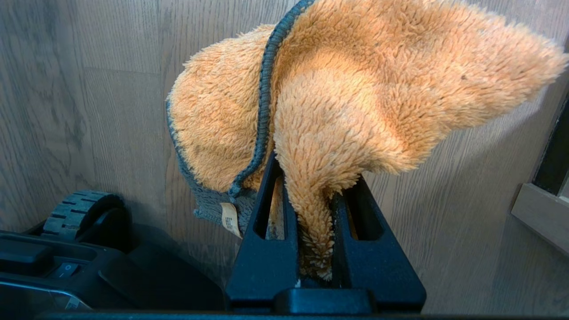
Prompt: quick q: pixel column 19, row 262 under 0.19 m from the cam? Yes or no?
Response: No.

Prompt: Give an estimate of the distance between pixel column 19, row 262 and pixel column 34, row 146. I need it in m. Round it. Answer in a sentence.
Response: The distance from pixel column 19, row 262 to pixel column 34, row 146 is 0.28 m.

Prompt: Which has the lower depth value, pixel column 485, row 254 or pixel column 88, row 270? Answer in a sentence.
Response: From the camera's viewpoint, the closer of pixel column 485, row 254 and pixel column 88, row 270 is pixel column 88, row 270.

